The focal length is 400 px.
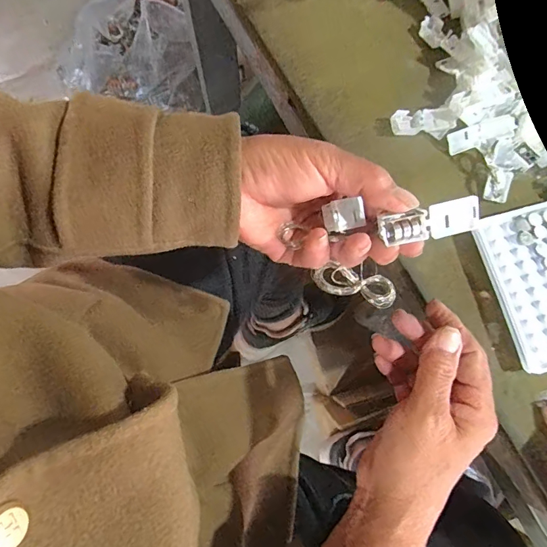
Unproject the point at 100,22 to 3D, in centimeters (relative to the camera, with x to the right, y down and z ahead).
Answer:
(-42.4, -61.4, 98.1)

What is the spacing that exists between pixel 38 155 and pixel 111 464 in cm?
16.6

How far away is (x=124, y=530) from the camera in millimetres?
159

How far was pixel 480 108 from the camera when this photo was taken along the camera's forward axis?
35.4cm

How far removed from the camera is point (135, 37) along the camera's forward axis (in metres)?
0.997

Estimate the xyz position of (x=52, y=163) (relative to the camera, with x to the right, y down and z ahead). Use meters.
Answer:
(-0.122, -0.061, 0.221)

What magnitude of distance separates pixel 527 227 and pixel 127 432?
0.338m

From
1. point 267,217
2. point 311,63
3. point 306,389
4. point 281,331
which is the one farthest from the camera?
point 306,389

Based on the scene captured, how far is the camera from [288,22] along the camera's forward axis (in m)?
0.381

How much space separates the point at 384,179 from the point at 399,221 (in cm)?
2.7

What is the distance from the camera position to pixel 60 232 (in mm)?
230

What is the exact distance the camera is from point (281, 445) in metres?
0.387

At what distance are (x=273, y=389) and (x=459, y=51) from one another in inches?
14.10

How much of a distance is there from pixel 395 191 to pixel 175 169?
0.123 m

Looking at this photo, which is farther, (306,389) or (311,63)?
(306,389)

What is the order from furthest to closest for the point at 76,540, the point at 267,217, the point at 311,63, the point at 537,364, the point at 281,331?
the point at 281,331 > the point at 311,63 > the point at 537,364 > the point at 267,217 > the point at 76,540

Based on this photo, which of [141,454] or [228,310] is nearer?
[141,454]

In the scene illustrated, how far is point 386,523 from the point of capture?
23.0 centimetres

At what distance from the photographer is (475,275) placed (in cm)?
34.0

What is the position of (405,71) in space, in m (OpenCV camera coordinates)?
(0.125, -0.190, 0.378)

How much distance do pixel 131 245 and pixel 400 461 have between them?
0.674ft

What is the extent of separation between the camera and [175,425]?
0.182 metres

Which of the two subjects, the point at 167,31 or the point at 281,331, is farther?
the point at 167,31
